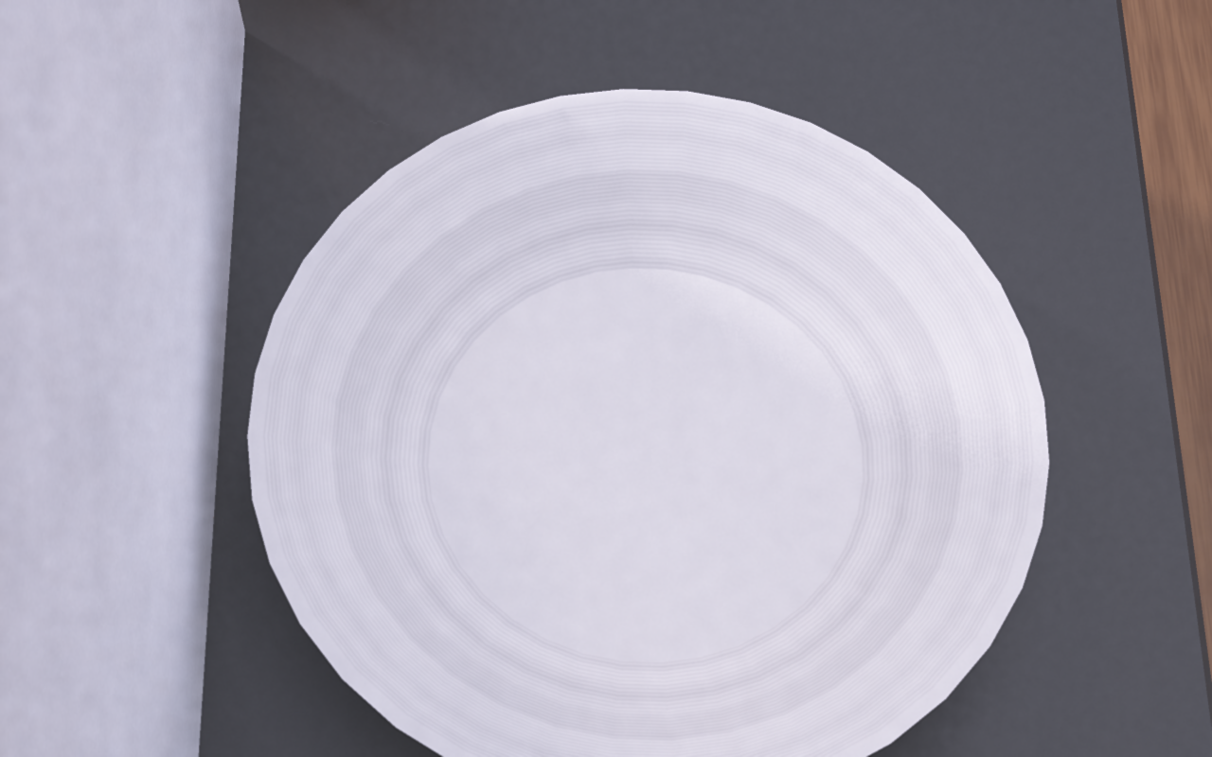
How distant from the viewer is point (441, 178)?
44.3 cm

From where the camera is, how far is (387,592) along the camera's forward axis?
15.98 inches

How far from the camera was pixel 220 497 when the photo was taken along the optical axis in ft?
1.407

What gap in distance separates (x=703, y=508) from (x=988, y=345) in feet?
0.229

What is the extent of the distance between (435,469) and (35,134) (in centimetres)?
16.3

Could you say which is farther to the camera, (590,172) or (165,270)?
(590,172)

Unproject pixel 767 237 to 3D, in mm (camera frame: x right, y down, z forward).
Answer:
(36, -32, 450)

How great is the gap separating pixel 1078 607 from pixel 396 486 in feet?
0.478

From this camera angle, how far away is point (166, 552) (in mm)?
372

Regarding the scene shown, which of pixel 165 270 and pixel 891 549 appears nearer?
pixel 165 270

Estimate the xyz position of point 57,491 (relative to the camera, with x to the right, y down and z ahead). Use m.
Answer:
(-0.079, 0.016, 0.289)

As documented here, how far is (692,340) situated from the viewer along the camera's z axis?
0.444 meters

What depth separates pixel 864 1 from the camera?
493 millimetres

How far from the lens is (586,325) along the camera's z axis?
44.5cm

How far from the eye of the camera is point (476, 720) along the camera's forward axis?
389 millimetres

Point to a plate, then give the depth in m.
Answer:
(648, 438), 0.433 m

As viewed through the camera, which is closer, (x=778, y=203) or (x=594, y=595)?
(x=594, y=595)

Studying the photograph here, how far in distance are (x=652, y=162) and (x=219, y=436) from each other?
0.373ft
